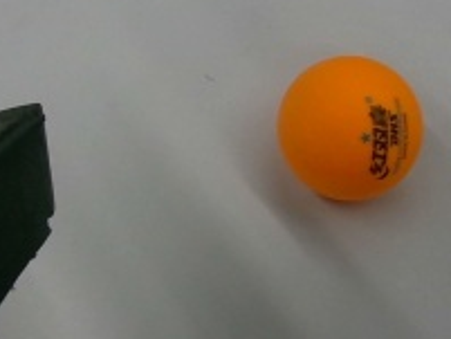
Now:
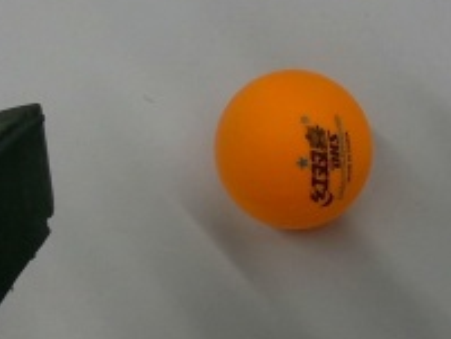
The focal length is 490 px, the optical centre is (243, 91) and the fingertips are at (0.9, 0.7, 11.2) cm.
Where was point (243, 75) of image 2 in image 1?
[302, 60]
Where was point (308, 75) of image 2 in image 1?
[368, 61]
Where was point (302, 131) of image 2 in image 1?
[366, 110]
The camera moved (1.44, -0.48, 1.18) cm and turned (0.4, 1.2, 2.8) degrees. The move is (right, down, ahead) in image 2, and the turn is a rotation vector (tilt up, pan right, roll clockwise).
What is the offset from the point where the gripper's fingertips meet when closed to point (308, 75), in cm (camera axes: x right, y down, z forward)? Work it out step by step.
Same point in image 1: (368, 61)
Lens distortion: small
With the camera's turn undone = (368, 61) rotated by (-0.4, -1.2, -2.8) degrees = (356, 59)
Shift in x = 356 − 308 = 48 px
Pixels from centre = 356 − 243 = 113 px
Depth = (focal length × move right − pixels from centre × move ahead) ÷ shift = (490 × 1.44 − 113 × 1.18) ÷ 48 = (705.6 − 133.34) ÷ 48 = 572.26 ÷ 48 = 11.9 cm
Right of the camera = (x − centre x) × depth ÷ focal length = (308 − 243) × 11.9 ÷ 490 = 1.6 cm
Down from the camera = (y − centre y) × depth ÷ focal length = (75 − 91) × 11.9 ÷ 490 = -0.4 cm
Offset = (right, down, depth) − fingertips = (1.6, -0.4, 11.9) − (0.9, 0.7, 11.2) = (0.7, -1.1, 0.7) cm
Would the fingertips close on that exact spot? maybe
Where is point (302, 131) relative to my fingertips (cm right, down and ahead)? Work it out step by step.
Same point in image 1: (366, 110)
Lens distortion: small
With the camera's turn undone = (366, 110) rotated by (-0.4, -1.2, -2.8) degrees = (356, 108)
Shift in x = 356 − 302 = 54 px
Pixels from centre = 356 − 243 = 113 px
Depth = (focal length × move right − pixels from centre × move ahead) ÷ shift = (490 × 1.44 − 113 × 1.18) ÷ 54 = (705.6 − 133.34) ÷ 54 = 572.26 ÷ 54 = 10.6 cm
Right of the camera = (x − centre x) × depth ÷ focal length = (302 − 243) × 10.6 ÷ 490 = 1.3 cm
Down from the camera = (y − centre y) × depth ÷ focal length = (131 − 91) × 10.6 ÷ 490 = 0.9 cm
Offset = (right, down, depth) − fingertips = (1.3, 0.9, 10.6) − (0.9, 0.7, 11.2) = (0.4, 0.2, -0.6) cm
Would the fingertips close on that exact spot? yes
